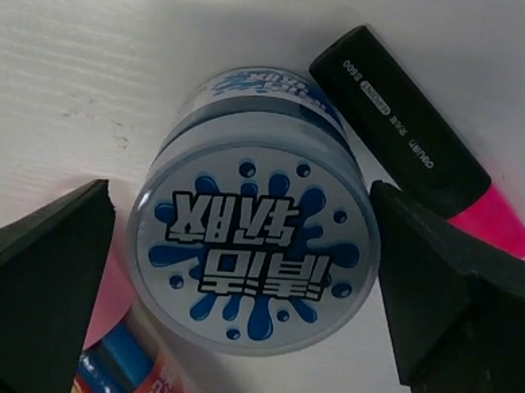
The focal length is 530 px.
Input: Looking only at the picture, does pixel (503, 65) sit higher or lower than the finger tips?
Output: Higher
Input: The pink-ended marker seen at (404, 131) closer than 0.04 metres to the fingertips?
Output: No
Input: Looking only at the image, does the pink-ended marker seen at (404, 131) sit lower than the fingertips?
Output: No
